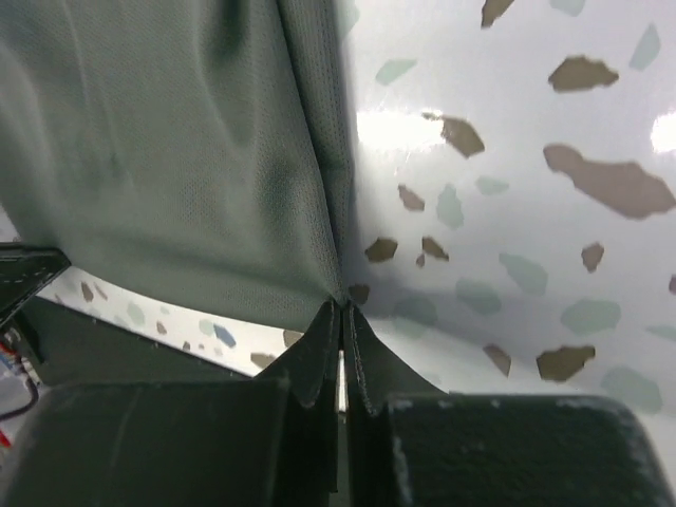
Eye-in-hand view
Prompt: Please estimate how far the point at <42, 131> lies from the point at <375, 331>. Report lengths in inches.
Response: That's roughly 7.1 inches.

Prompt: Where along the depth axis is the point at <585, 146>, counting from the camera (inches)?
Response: Somewhere near 3.9 inches.

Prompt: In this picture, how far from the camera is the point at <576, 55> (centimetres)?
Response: Somewhere near 9.1 centimetres.

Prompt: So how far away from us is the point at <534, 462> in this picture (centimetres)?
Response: Looks like 3.0 centimetres.

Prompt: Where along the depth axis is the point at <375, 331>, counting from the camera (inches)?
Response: 6.4 inches.

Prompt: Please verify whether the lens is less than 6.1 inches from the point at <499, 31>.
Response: yes

